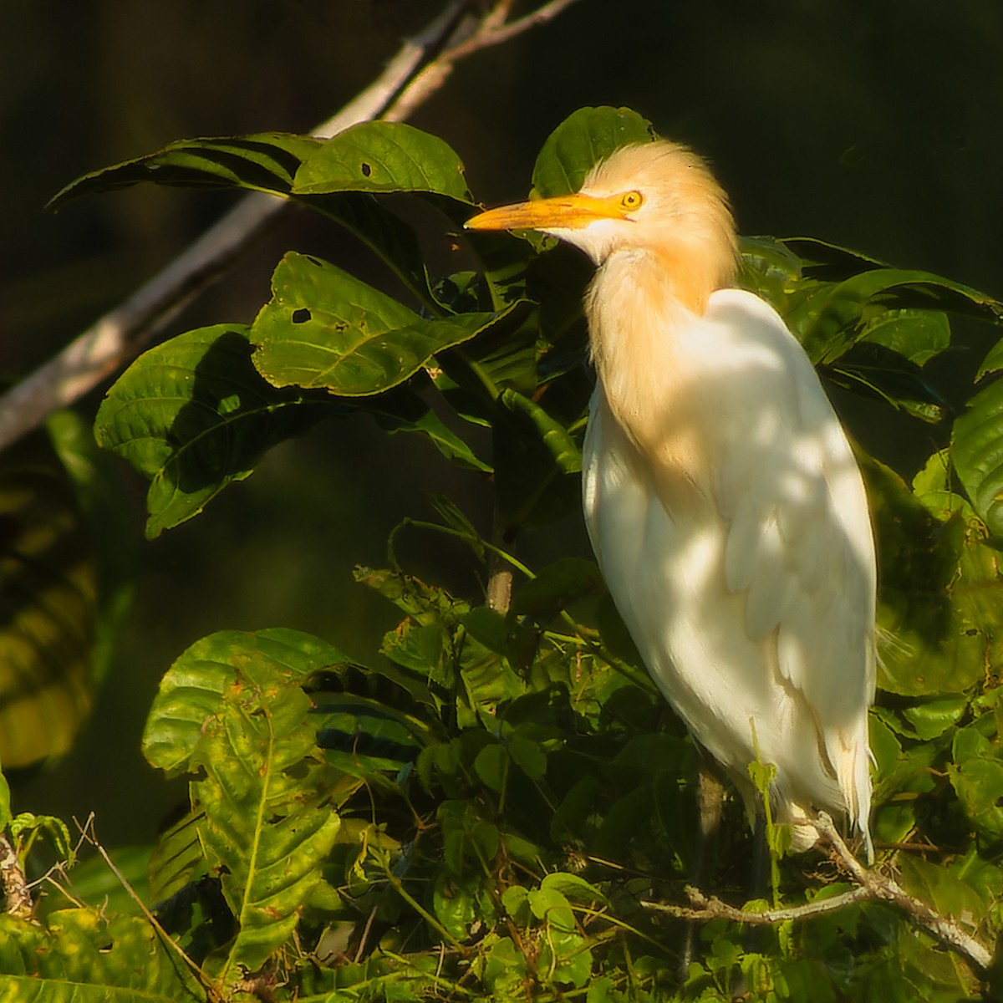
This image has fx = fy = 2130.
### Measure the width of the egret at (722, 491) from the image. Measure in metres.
0.157 m

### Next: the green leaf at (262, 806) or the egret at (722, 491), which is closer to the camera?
The green leaf

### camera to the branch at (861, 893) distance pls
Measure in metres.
0.991 m

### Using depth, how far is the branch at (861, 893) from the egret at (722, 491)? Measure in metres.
0.295 m

